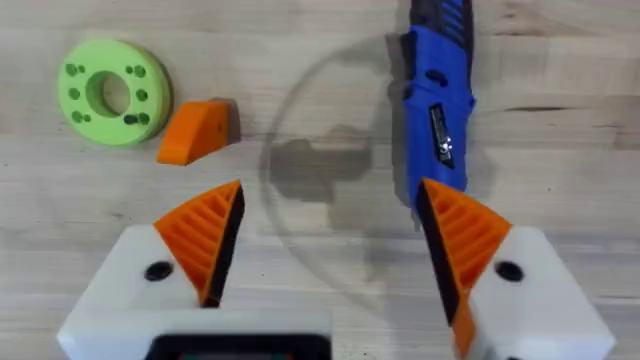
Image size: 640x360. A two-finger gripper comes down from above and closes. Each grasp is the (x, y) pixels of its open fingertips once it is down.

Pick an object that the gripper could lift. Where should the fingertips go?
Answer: [[185, 178], [201, 90]]

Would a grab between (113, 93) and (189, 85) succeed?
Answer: No

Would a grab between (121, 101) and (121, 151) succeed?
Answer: Yes

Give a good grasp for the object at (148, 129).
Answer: [[112, 28], [119, 90]]

